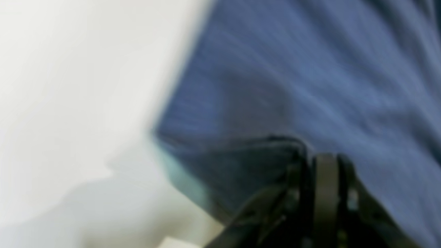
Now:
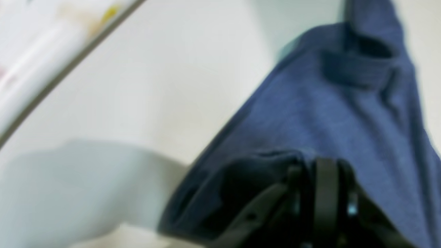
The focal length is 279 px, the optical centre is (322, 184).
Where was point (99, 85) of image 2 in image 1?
out of view
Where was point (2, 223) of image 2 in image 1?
out of view
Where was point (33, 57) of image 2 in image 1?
out of view
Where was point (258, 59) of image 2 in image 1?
out of view
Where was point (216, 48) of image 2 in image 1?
out of view
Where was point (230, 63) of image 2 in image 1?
out of view
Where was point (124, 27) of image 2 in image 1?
out of view
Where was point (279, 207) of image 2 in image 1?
on the gripper
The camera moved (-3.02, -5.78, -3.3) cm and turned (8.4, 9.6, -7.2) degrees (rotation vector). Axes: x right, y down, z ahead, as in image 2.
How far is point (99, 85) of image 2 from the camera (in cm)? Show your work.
Same point in image 1: out of view, so can't triangulate
Estimated depth ~ 14.8 cm
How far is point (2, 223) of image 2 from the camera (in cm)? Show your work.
Same point in image 1: out of view, so can't triangulate
Estimated depth ~ 12.3 cm
